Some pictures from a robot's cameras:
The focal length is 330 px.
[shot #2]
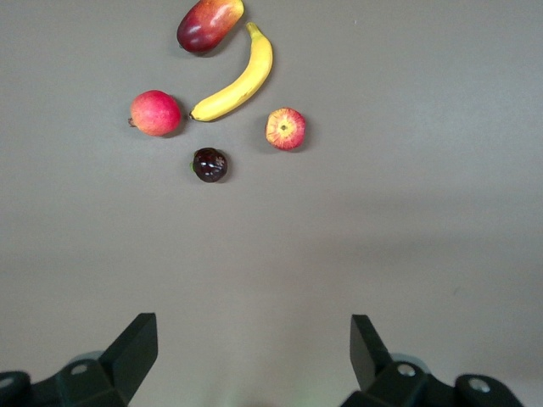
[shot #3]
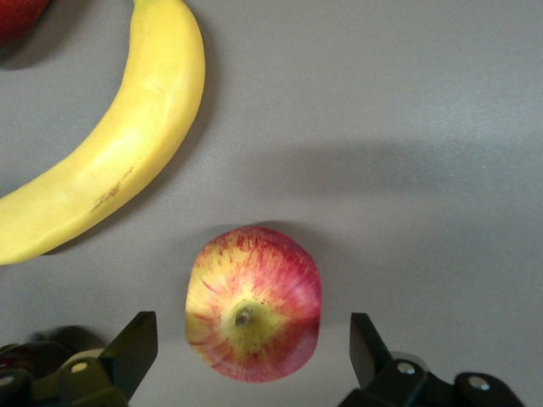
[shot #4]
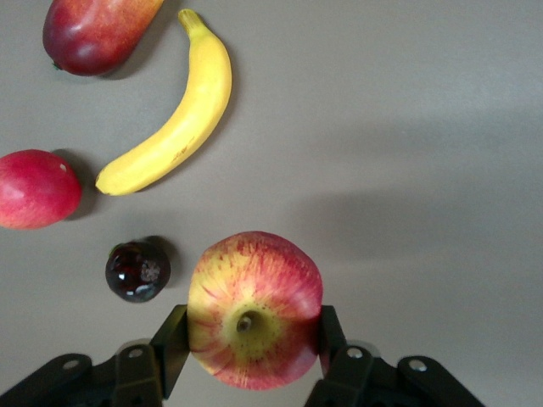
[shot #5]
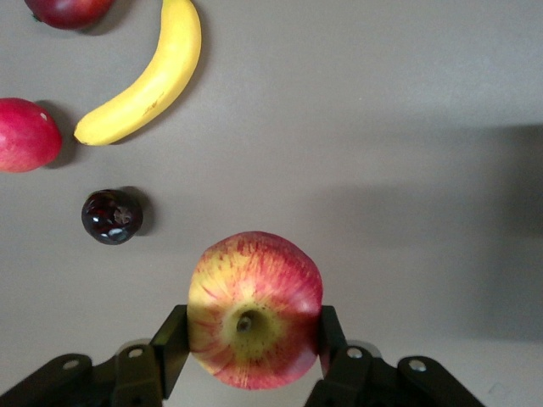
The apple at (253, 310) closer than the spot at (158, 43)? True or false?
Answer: True.
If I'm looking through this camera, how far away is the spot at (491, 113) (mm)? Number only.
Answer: 334
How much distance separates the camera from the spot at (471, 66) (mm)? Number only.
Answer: 323
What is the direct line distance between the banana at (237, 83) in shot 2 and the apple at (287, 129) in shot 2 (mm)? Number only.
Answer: 116
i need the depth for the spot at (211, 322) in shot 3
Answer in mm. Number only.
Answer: 143
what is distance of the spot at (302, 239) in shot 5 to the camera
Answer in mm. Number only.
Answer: 386
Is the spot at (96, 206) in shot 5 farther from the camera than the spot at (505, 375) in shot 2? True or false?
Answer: False.
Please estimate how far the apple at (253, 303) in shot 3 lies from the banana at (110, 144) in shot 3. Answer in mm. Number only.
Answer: 102
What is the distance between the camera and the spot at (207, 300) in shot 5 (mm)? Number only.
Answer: 140
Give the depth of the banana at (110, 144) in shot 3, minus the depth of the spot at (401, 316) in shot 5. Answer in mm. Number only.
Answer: -246
